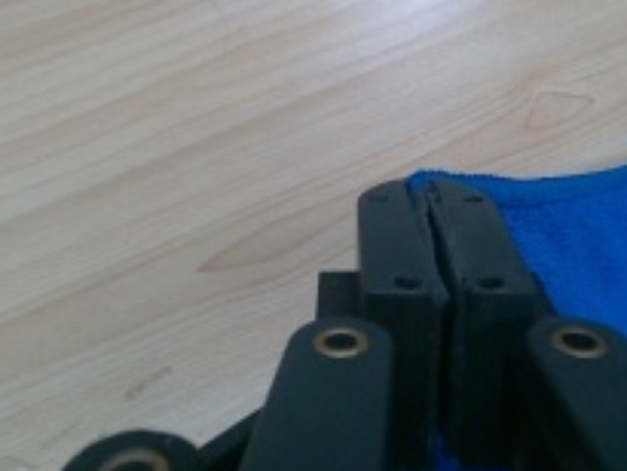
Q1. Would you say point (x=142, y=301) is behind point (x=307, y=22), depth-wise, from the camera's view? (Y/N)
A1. N

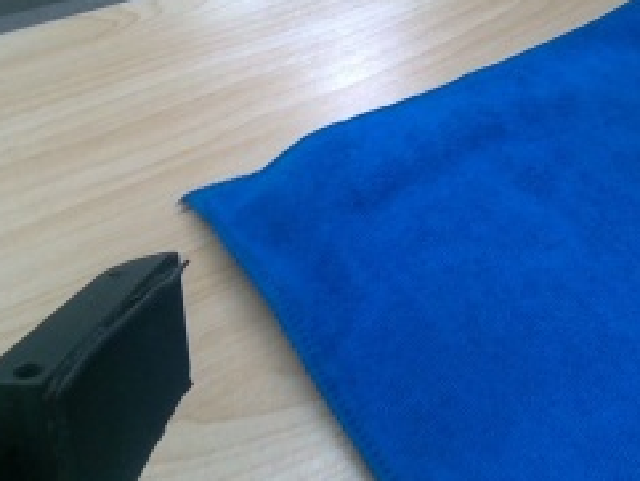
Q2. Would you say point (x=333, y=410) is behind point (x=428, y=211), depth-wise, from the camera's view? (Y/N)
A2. N

